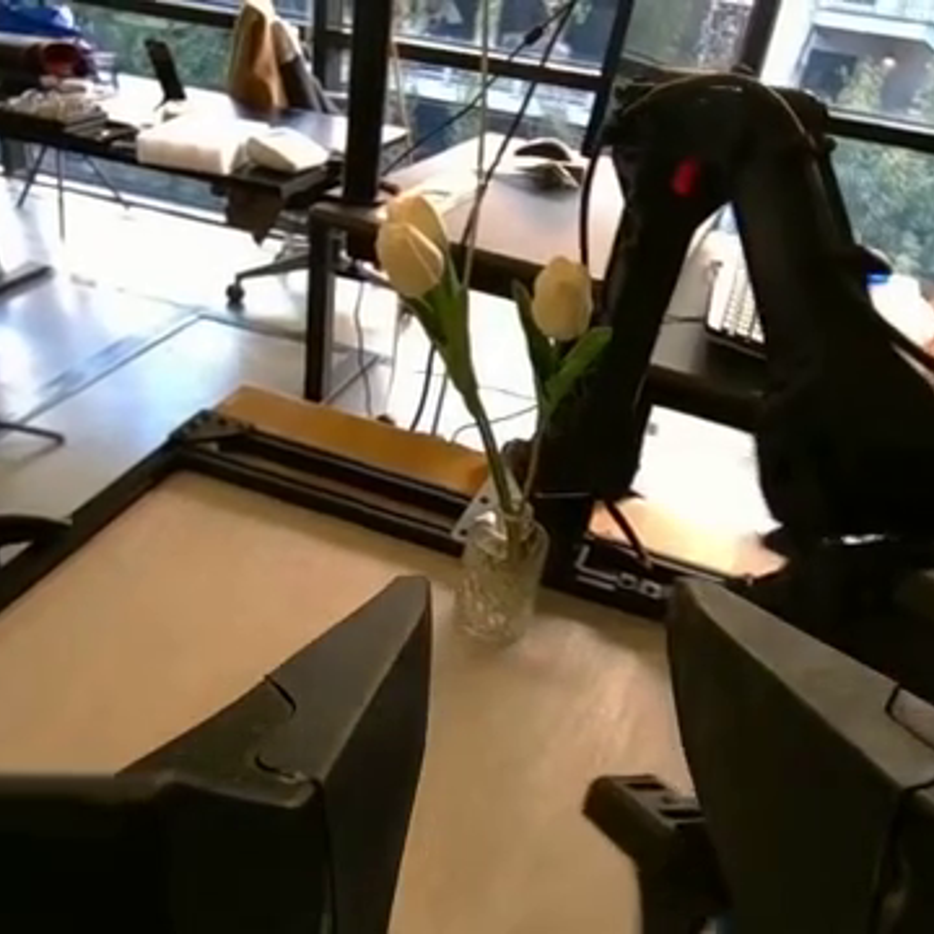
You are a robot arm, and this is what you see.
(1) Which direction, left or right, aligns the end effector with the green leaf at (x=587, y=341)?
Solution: Right.
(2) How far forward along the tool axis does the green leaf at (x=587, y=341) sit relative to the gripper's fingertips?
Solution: 13.9 inches.
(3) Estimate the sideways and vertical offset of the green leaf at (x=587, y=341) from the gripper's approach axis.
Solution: 2.4 inches to the right and 1.2 inches down.
